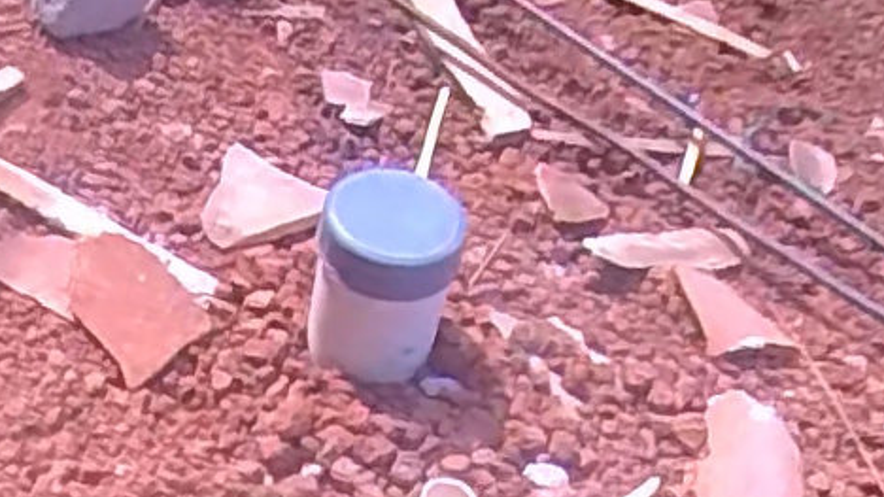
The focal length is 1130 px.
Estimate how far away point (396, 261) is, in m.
0.699
